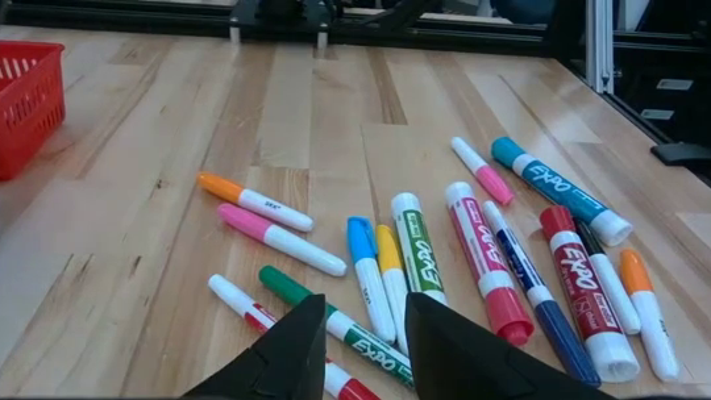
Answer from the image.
Prompt: Fingertips to the yellow marker near x=387, y=248, what's the distance?
Response: 133 mm, roughly.

Prompt: Forward gap along the approach axis between gripper tips and the green Expo marker near x=282, y=284?
Response: 100 mm more.

Prompt: How big is the sideways gap from the hand to the green Expo marker near x=282, y=284, and which way?
Response: I'd say 35 mm to the left.

